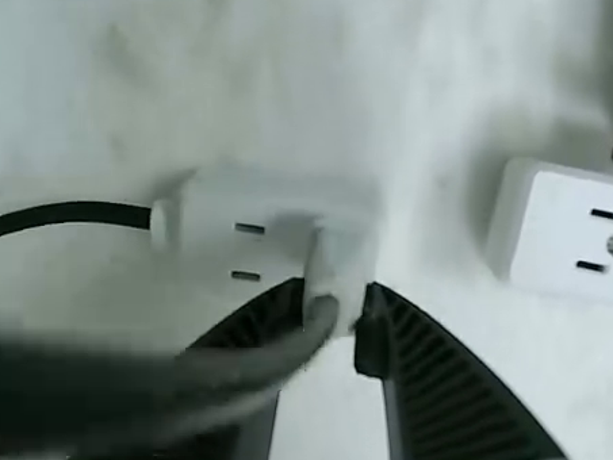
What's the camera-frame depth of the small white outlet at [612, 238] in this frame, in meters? 0.137
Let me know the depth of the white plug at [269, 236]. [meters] 0.151
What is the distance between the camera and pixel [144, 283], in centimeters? 16.4
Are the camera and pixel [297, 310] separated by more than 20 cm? nope
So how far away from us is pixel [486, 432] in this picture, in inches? 3.5
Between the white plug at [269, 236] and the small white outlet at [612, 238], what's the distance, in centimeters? 8.0
